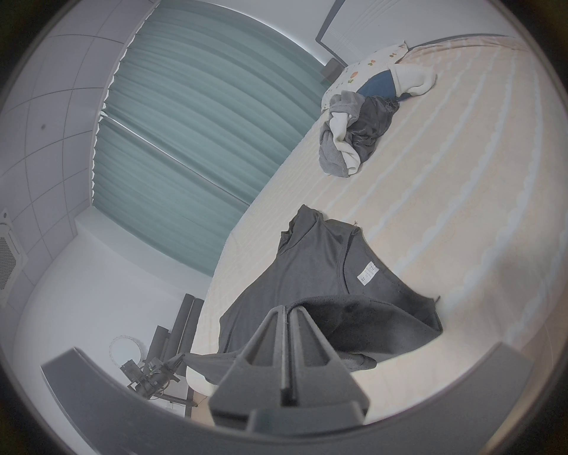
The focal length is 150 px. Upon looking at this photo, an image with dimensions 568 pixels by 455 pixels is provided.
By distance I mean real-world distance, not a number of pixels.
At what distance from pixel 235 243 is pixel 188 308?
169.0 cm

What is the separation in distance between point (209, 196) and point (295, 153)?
1148 mm

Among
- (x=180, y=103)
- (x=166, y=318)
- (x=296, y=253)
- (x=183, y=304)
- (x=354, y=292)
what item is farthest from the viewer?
(x=183, y=304)

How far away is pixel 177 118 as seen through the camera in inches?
45.84

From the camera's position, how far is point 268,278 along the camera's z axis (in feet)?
1.41

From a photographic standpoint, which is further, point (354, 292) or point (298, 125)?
point (298, 125)

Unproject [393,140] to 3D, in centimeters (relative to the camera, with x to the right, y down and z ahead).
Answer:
(25.2, -20.1, 27.8)

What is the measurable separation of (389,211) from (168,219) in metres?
2.31

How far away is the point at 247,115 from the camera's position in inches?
49.71

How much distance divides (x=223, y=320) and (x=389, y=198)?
2.234ft

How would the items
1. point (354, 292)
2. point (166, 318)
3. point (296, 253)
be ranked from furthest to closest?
point (166, 318) > point (296, 253) > point (354, 292)

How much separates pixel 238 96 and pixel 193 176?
967 mm

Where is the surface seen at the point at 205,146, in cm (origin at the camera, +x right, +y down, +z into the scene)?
(-81.5, -84.8, 137.3)

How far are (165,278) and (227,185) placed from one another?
1.72 metres

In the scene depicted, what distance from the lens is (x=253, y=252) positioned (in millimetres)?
675

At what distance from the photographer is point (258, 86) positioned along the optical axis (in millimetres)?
1119

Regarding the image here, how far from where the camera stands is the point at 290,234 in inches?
17.49

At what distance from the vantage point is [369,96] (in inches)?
12.91

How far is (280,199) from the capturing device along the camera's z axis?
747 mm

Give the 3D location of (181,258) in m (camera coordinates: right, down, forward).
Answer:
(-1.631, 0.486, 2.136)

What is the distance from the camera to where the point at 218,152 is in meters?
1.43
